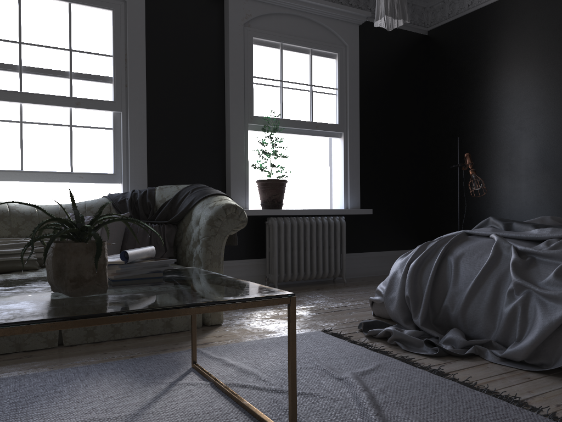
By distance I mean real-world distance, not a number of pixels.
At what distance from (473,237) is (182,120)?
3.27 m

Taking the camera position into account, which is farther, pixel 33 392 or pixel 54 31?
pixel 54 31

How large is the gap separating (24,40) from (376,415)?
4471 millimetres

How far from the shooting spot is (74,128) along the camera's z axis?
4760 millimetres

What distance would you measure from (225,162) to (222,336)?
2.62 m

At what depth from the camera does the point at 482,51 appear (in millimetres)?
6350

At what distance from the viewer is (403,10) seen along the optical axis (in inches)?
99.5

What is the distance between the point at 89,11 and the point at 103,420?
13.6ft

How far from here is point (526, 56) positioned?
5817mm

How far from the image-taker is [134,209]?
171 inches

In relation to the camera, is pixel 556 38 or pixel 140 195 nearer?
pixel 140 195

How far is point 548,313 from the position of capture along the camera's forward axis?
263cm

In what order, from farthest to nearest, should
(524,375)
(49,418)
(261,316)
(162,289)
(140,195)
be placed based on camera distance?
(140,195) → (261,316) → (524,375) → (49,418) → (162,289)

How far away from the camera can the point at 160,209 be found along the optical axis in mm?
4303

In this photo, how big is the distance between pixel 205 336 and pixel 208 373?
93 centimetres

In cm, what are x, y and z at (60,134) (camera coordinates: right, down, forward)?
(-213, -83, 470)

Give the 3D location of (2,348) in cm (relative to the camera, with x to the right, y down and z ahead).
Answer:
(-172, 79, 301)

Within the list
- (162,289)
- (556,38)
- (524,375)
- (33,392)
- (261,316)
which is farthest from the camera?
(556,38)

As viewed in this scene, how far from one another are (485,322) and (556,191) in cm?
328

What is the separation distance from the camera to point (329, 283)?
6.00 metres

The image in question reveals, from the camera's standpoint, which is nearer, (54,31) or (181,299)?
(181,299)

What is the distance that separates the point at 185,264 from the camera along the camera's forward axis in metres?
4.11

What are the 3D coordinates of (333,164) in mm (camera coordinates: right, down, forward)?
(720, -771, 6619)
